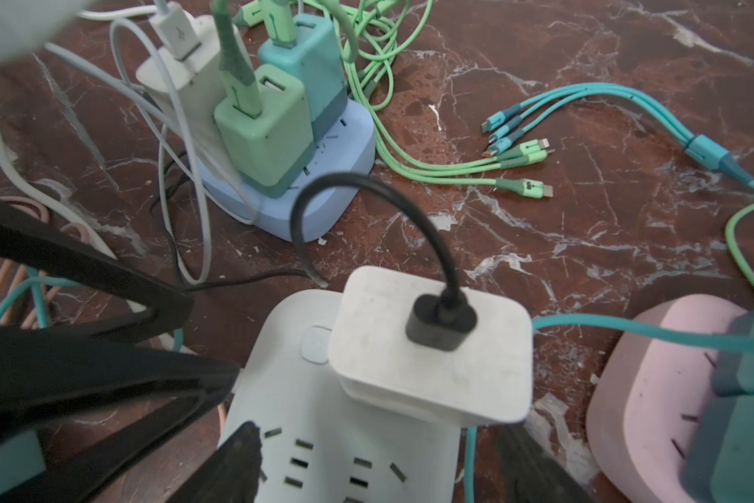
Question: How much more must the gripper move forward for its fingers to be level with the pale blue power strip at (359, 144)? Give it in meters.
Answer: 0.139 m

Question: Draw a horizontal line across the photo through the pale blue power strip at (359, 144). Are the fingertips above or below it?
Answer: below

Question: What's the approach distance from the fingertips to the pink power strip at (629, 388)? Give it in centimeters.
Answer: 3.2 cm

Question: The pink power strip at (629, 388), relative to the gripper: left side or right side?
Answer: right

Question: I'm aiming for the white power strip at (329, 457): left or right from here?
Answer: left

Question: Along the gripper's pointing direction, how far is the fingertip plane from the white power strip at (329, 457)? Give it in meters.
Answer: 0.015 m

